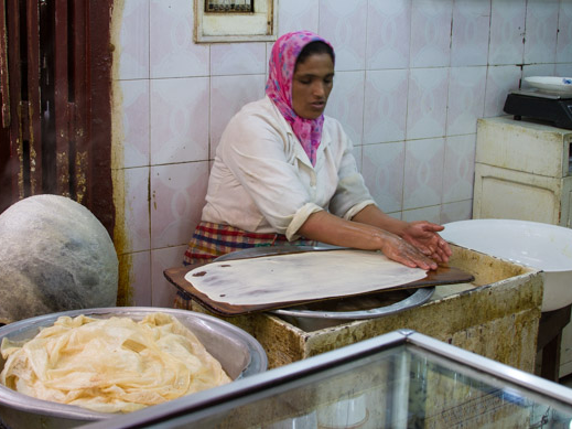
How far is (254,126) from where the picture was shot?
288 centimetres

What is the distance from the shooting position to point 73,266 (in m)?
2.22

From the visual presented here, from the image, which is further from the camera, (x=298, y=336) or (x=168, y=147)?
(x=168, y=147)

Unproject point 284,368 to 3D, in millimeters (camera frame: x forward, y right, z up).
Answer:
(1219, -2, -249)

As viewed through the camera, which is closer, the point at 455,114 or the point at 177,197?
the point at 177,197

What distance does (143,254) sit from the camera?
3.12 m

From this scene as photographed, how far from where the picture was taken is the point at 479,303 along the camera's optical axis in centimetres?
247

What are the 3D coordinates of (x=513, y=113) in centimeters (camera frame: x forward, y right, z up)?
(418, 125, 56)

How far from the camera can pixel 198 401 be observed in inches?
43.5

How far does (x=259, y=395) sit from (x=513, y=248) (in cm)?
248

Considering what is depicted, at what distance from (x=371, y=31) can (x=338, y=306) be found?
1.65m

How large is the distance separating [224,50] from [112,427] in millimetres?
2324

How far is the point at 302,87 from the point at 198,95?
0.45 metres

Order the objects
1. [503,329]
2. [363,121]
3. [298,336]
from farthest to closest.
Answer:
[363,121] → [503,329] → [298,336]

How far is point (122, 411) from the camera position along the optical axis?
1.56 meters

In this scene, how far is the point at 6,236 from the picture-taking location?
2198 mm

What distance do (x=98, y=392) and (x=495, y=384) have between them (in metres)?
0.84

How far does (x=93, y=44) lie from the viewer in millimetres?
2808

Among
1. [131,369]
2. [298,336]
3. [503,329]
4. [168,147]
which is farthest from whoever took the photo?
[168,147]

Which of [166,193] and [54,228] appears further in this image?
[166,193]

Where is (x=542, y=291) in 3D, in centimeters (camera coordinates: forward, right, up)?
(267, 90, -27)

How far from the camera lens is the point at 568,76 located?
179 inches

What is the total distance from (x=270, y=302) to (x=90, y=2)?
1390mm
